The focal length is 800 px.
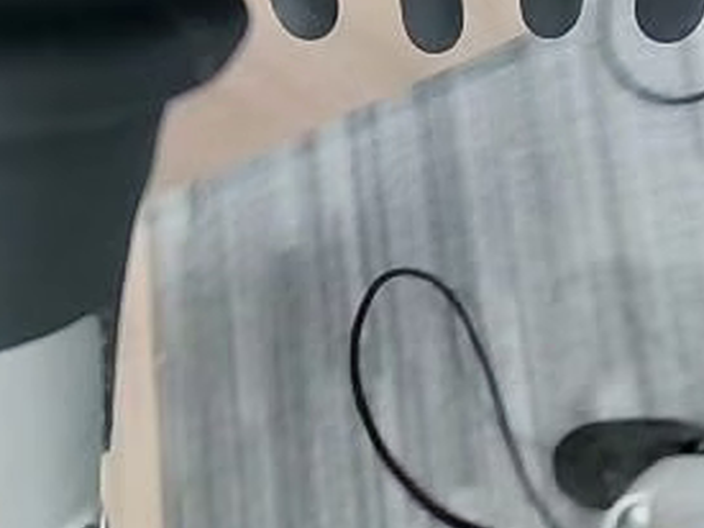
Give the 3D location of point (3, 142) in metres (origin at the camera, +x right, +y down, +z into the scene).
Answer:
(-0.021, -0.008, 0.050)

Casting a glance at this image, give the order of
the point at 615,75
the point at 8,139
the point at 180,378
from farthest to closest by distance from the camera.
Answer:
the point at 180,378 → the point at 615,75 → the point at 8,139

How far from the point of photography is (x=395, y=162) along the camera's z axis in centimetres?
68.7

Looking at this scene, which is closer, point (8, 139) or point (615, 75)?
point (8, 139)

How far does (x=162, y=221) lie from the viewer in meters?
0.77

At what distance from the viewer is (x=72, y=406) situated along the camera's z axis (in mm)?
76

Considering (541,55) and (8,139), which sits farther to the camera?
(541,55)

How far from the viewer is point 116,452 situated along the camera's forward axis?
2.283 feet

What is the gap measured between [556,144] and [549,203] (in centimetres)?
4.8

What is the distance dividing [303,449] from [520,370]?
200 millimetres

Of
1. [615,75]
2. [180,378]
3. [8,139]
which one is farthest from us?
[180,378]

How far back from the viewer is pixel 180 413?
29.45 inches

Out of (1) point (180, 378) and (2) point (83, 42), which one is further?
(1) point (180, 378)

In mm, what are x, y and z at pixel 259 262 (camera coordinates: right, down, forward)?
(-83, -2, 729)

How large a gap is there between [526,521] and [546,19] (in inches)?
20.23

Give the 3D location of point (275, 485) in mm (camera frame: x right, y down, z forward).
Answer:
(-65, 189, 707)

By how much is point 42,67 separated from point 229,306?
696mm

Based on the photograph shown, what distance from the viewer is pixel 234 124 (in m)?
0.61

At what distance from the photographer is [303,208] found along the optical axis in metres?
0.72

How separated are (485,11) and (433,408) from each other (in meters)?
0.31

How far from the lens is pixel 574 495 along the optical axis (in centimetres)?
60.0

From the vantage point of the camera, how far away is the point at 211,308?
29.29 inches
